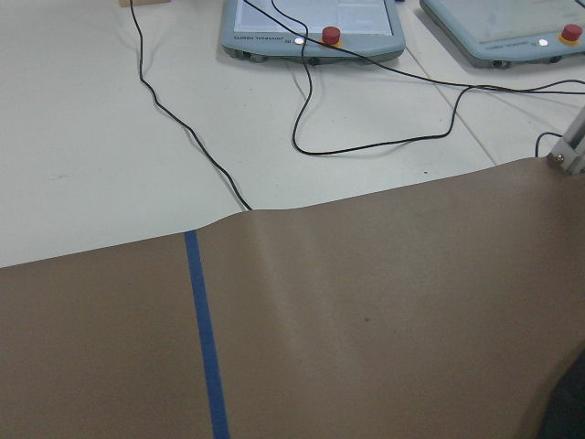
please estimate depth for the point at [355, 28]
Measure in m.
about 0.704 m
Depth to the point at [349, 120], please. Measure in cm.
about 61.8 cm
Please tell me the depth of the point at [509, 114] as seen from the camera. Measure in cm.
about 63.7 cm
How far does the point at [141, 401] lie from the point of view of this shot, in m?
about 0.286 m
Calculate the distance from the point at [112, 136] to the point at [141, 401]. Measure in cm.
about 40.4 cm
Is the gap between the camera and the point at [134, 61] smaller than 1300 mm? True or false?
true
